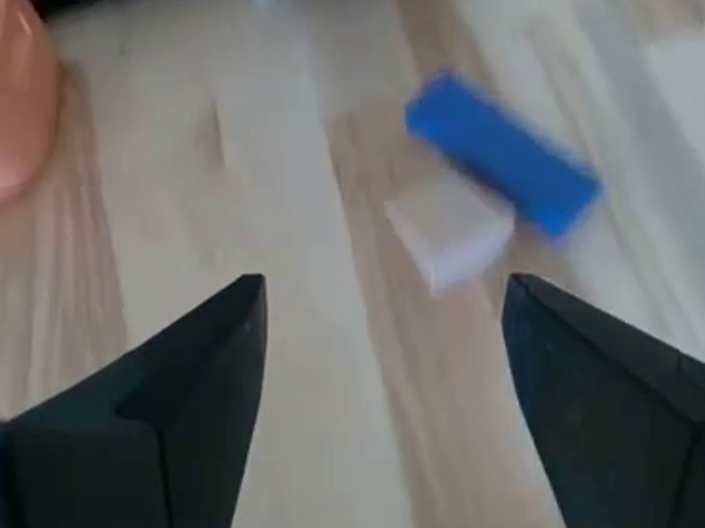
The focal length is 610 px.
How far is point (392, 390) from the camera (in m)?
0.224
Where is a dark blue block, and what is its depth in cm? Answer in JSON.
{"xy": [502, 152], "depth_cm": 23.9}
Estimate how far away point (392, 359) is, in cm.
22.9
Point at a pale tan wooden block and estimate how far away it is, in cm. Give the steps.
Location: (449, 234)
Opposite edges: (427, 177), (484, 271)
Size in pixels = √((484 - 427)² + (271 - 177)²) = 110 px
Physical size ≈ 4.3 cm
Depth = focal length · physical size / size in pixels = 610 · 4.3 / 110 = 23.8 cm
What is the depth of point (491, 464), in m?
0.207
